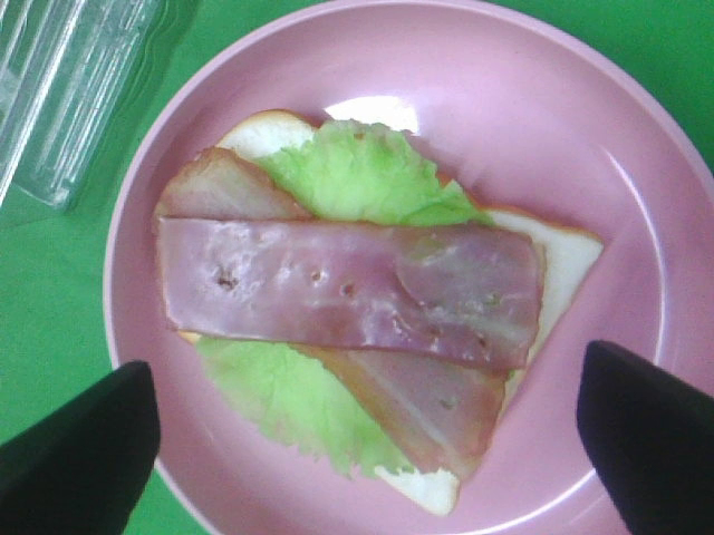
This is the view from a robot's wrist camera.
> To line the hand up with the plate at (521, 112), how far left or right, and how far up or down, in inches? Format: JSON Use signs: + is right and up.
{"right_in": 2.2, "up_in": 1.9}
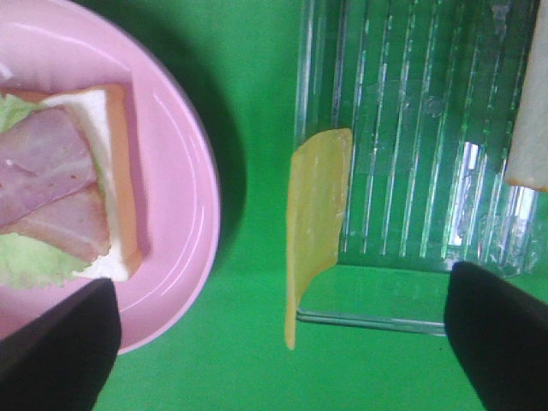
> To line the hand up with the plate at (57, 46), how far left or right, and how far up or down, in inches? Format: JSON Positive means right and up.
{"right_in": -4.5, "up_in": 2.4}
